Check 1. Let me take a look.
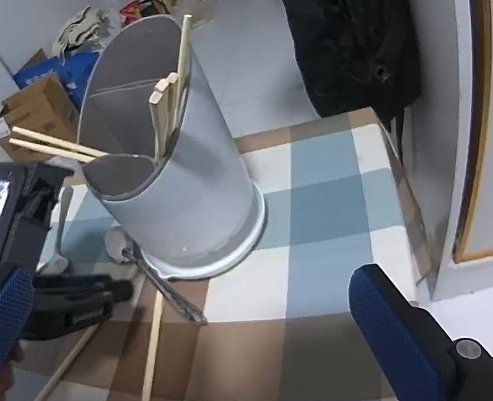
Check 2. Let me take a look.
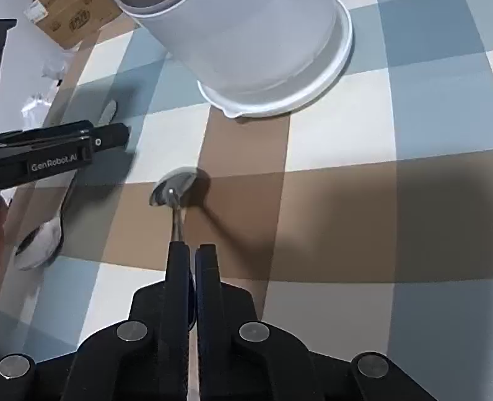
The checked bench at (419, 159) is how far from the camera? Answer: 17.7 cm
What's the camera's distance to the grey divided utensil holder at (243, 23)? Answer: 16.8 cm
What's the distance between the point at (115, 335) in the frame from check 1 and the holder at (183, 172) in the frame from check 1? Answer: 15.2 cm
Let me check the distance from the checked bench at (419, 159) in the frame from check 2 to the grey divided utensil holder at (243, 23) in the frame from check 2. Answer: 10.9 cm
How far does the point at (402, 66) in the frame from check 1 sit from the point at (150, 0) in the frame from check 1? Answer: 174.7 cm
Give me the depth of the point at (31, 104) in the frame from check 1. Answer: 102.6 cm
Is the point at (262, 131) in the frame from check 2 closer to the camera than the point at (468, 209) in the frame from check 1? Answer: yes
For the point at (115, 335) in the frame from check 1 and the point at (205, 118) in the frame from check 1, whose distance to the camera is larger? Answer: the point at (115, 335) in the frame from check 1
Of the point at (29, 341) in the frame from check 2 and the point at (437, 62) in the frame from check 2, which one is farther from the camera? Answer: the point at (29, 341) in the frame from check 2
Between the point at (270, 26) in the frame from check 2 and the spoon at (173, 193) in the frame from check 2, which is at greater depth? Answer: the spoon at (173, 193) in the frame from check 2
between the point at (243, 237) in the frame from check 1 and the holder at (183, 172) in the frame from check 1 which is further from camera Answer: the point at (243, 237) in the frame from check 1
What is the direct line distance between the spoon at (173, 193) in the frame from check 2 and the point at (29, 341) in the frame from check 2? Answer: 16.8 cm
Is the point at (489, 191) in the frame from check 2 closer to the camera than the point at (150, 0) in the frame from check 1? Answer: yes
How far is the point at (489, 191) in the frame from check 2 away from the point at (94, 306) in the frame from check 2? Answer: 23.9 cm
